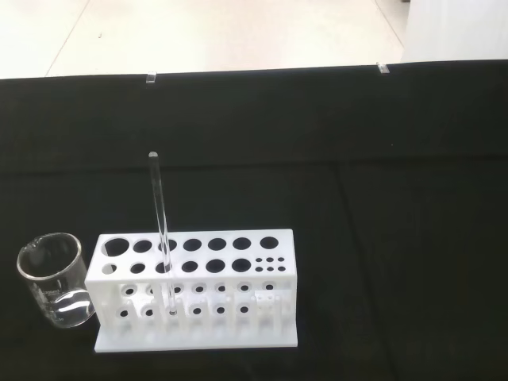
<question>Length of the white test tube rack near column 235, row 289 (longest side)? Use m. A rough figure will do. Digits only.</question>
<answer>0.23</answer>
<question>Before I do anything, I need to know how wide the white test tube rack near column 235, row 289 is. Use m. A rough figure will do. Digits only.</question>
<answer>0.13</answer>
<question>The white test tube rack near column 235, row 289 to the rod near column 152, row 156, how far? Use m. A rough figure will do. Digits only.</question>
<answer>0.19</answer>
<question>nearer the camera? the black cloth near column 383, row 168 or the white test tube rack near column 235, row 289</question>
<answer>white test tube rack</answer>
